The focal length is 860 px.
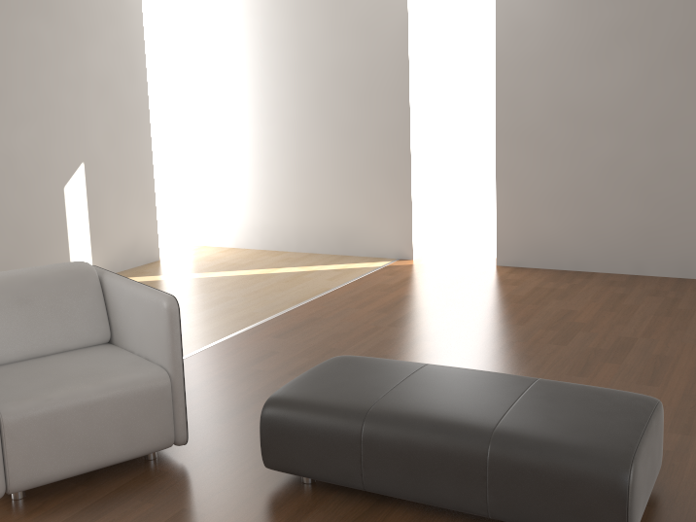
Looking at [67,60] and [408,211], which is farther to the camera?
[408,211]

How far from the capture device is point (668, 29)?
19.5 feet

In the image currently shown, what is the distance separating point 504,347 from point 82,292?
89.9 inches

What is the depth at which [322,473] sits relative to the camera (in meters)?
3.02

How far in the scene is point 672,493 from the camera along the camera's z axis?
10.0ft

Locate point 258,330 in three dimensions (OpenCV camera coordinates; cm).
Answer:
(-55, 42, 521)

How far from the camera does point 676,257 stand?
6.22m

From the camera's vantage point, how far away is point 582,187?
6415 mm

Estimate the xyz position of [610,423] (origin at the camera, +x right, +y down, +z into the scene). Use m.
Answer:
(0.83, 0.51, 2.78)

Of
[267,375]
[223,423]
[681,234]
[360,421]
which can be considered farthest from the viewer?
[681,234]

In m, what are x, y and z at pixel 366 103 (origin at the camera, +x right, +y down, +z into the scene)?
(0.15, -1.30, 7.08)

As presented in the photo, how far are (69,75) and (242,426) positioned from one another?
12.5ft

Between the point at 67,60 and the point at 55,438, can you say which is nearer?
the point at 55,438

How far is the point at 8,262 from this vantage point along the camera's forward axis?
601cm

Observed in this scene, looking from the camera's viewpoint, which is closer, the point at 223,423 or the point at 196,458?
the point at 196,458

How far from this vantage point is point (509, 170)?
21.8ft

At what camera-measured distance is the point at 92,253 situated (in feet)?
22.2

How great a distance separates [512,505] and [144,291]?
163 cm

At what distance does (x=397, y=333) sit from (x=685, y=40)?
9.51 ft

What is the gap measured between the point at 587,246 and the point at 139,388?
13.7 ft

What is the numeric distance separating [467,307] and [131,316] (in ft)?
8.67

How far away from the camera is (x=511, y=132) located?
21.6 feet

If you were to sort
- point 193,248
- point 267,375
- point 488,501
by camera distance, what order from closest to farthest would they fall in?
1. point 488,501
2. point 267,375
3. point 193,248
